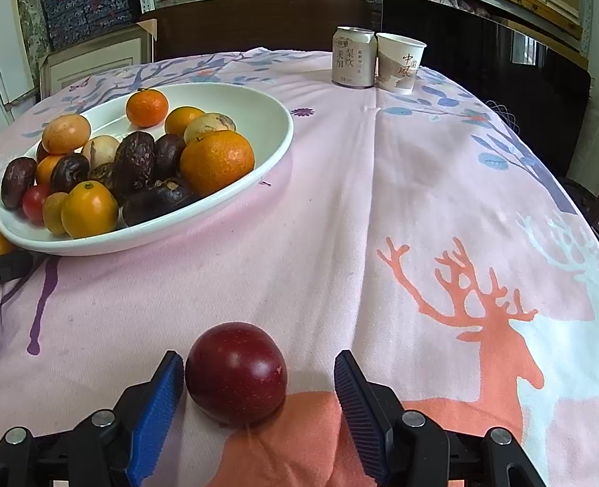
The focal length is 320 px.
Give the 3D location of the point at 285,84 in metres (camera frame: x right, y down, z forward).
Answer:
(-0.014, -0.227, 0.412)

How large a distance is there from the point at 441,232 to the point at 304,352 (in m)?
0.12

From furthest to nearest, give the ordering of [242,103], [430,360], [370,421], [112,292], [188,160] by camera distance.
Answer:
[242,103], [188,160], [112,292], [430,360], [370,421]

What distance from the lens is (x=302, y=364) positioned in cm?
12.9

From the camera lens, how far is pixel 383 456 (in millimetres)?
63

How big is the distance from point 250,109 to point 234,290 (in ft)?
0.62

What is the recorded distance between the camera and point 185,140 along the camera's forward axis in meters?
0.21

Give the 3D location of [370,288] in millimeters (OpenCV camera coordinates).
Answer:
(37, 22, 161)

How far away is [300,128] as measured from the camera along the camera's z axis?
29.9cm

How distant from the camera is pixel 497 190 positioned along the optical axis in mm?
230

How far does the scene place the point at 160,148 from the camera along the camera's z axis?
0.18 m

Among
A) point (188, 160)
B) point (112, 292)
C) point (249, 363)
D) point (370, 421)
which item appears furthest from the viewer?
point (188, 160)

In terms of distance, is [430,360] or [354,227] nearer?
[430,360]

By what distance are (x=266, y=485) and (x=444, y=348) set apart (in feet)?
0.33

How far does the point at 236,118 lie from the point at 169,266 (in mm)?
173

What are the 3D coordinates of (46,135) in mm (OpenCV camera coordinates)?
(-196, -94, 182)

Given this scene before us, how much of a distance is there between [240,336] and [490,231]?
7.36 inches

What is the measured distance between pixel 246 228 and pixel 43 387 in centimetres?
14.9

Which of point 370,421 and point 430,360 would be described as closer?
point 370,421

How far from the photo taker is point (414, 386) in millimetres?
122

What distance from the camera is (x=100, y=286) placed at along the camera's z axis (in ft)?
0.51

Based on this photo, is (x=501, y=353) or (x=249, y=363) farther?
(x=501, y=353)

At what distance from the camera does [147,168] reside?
0.17m
